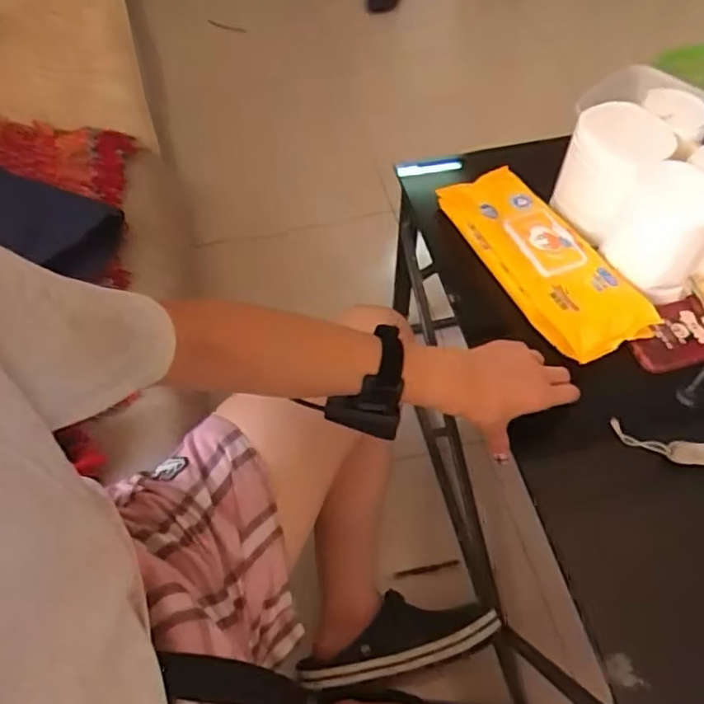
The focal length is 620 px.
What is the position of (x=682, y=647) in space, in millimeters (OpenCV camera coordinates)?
(290, 259, 547)

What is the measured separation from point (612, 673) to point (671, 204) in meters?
0.503

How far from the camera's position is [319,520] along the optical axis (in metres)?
0.743

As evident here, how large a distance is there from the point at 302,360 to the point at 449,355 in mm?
145

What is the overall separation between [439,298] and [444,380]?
593 millimetres

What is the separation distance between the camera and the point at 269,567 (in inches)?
24.35

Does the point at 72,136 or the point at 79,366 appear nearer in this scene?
the point at 79,366

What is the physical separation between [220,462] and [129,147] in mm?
545

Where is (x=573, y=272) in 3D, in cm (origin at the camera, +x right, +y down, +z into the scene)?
(25.2, -9.1, 71.0)

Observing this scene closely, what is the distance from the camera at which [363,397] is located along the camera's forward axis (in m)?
0.539

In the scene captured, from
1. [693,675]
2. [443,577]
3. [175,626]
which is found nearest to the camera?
[175,626]

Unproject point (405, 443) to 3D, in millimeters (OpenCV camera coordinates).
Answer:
(93, 159, 1085)

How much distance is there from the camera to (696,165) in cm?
69.9

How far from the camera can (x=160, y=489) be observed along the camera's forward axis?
584mm

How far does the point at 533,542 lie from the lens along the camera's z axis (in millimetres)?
1022

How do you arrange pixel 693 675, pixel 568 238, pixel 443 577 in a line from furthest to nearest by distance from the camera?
pixel 443 577 > pixel 568 238 > pixel 693 675

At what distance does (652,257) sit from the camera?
2.516 ft

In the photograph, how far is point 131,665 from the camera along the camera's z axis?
0.421 meters

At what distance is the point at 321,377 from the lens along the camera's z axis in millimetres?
523

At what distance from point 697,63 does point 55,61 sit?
1.156 meters

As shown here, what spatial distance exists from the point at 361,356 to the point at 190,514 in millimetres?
220

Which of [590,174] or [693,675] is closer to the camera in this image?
[693,675]

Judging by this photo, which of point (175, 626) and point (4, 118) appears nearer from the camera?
point (175, 626)
